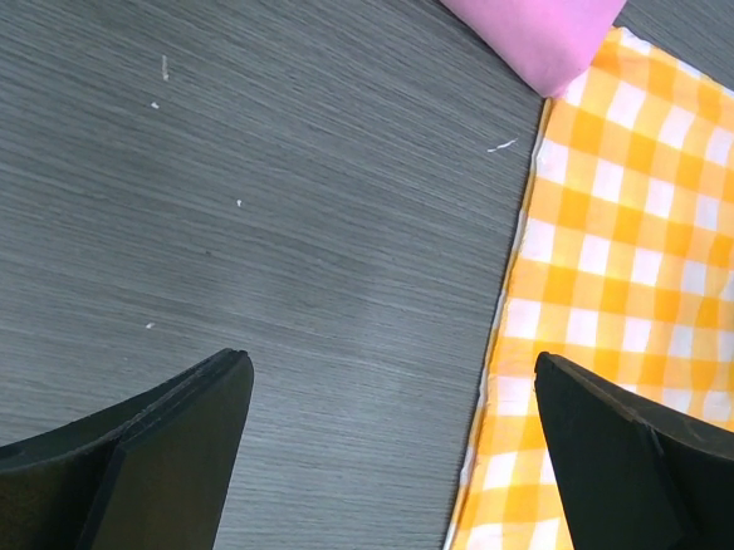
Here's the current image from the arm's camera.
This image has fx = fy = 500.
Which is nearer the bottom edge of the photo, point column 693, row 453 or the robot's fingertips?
point column 693, row 453
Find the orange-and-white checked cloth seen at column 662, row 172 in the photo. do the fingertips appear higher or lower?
lower
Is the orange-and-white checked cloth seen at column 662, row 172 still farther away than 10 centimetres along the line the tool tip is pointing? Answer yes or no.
yes
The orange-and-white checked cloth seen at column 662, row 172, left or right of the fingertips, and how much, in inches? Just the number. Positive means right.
7.5
